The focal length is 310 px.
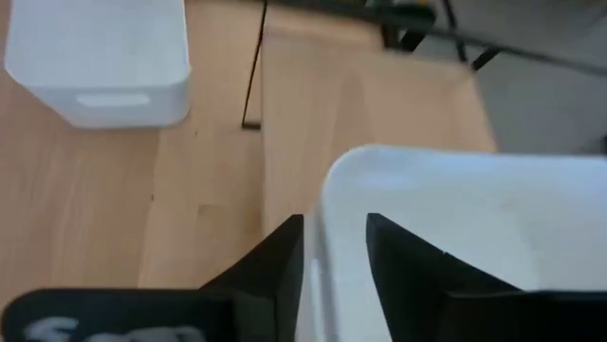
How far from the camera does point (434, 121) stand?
25.2 centimetres

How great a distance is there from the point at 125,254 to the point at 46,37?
0.218 meters

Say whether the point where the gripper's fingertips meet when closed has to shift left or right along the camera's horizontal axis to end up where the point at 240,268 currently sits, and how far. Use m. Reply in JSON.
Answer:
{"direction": "left", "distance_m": 0.024}

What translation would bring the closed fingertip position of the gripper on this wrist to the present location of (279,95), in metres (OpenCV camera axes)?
(-0.028, -0.075, 0.110)

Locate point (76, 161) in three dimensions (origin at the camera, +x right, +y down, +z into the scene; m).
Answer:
(-0.227, -0.013, 0.303)

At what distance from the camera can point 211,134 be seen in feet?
1.157

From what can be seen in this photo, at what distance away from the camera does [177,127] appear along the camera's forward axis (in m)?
0.345

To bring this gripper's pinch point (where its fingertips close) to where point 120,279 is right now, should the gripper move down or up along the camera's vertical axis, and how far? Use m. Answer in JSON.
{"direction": "down", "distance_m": 0.077}

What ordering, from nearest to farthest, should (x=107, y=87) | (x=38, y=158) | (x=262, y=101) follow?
(x=262, y=101) < (x=107, y=87) < (x=38, y=158)

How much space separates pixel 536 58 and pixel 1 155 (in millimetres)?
2810

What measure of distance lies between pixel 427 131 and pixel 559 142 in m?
2.212

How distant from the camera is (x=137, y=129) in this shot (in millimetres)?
331

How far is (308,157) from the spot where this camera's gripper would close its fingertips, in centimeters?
10.3

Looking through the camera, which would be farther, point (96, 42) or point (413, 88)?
point (96, 42)

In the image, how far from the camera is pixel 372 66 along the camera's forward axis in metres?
0.254

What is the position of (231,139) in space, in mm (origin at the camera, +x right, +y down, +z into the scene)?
(-84, -41, 357)

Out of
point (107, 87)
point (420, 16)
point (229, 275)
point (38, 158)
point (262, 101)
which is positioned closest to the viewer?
point (229, 275)

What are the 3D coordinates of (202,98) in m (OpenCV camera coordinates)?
(-0.122, -0.091, 0.366)

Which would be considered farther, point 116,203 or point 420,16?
point 420,16

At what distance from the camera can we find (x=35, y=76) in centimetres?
24.6

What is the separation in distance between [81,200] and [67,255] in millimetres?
50

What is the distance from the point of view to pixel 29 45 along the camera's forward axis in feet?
0.860

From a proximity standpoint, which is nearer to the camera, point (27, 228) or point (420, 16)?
point (27, 228)

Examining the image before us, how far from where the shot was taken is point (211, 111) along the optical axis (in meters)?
0.363

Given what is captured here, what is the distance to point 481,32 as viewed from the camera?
6.846 ft

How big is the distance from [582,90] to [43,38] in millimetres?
2967

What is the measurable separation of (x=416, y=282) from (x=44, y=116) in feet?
1.270
